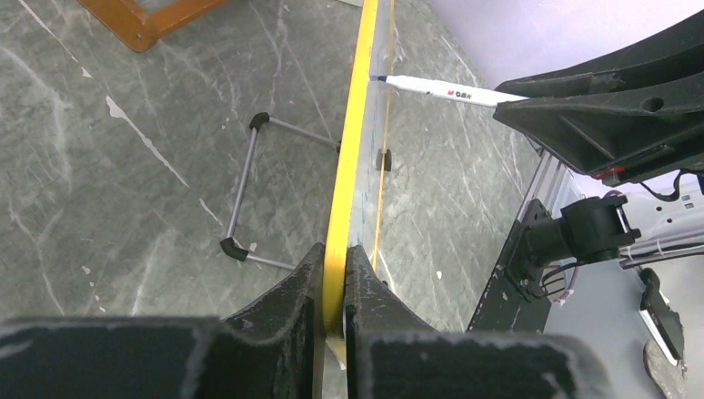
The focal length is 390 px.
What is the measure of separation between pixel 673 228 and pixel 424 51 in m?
0.435

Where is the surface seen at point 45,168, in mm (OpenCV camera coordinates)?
(-224, -22, 285)

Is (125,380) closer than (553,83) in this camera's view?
Yes

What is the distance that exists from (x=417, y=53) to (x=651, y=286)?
0.712 meters

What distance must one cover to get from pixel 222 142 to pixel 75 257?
6.14 inches

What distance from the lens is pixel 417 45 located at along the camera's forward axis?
0.648m

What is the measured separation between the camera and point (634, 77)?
22.4 centimetres

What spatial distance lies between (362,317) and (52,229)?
29.0 cm

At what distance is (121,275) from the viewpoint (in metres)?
0.290

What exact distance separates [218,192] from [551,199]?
629mm

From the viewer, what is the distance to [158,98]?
35.4cm

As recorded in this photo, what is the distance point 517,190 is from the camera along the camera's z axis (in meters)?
0.676

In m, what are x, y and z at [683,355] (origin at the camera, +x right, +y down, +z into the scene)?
(0.702, 0.330, 0.811)

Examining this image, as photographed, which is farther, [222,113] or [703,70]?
[222,113]

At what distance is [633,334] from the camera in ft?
2.459

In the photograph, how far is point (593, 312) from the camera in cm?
68.5

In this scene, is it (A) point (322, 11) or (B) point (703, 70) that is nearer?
(B) point (703, 70)

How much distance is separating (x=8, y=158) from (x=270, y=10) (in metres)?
0.317

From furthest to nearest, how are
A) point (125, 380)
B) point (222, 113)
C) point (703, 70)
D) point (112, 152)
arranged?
point (222, 113) > point (112, 152) > point (703, 70) > point (125, 380)

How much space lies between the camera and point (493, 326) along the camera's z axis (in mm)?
512

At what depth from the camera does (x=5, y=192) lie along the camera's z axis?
0.876 feet

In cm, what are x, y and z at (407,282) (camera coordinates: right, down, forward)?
(6.4, 9.6, 45.2)

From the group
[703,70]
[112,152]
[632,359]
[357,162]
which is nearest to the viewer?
[357,162]
